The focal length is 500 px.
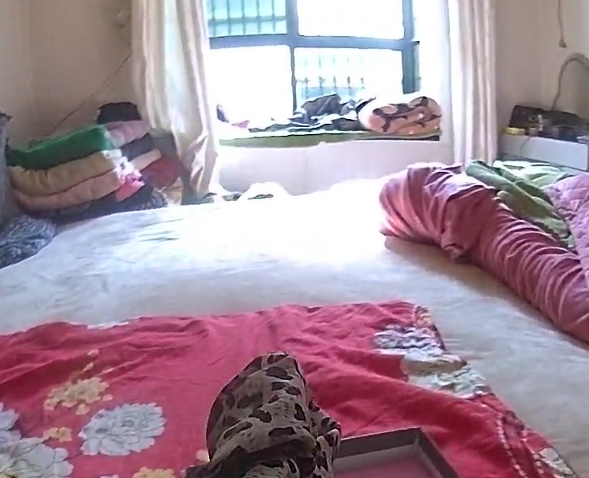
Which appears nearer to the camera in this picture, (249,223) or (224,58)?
(249,223)

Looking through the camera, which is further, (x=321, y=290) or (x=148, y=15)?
(x=148, y=15)

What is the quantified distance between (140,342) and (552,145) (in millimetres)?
2733

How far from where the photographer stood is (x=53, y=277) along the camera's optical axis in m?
1.13

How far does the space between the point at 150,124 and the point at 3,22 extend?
1079mm

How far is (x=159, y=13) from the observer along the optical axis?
2.59 meters

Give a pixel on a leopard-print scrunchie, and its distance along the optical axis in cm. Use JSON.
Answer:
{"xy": [269, 458], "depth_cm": 9.6}

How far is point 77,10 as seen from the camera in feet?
8.59

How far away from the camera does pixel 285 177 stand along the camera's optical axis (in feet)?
10.06

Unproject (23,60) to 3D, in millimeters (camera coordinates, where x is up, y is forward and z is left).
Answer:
(1154, 2496, 1537)

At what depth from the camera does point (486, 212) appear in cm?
101.7

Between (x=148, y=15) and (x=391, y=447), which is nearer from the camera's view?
(x=391, y=447)

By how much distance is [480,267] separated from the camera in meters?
1.00

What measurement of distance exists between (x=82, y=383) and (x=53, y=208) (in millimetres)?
1491

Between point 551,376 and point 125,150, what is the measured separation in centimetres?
222.3

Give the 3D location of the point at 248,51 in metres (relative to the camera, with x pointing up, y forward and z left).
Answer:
(1.430, 3.550, 0.334)

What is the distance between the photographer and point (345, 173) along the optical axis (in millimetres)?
3103

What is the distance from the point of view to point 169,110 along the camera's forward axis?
270.3 cm
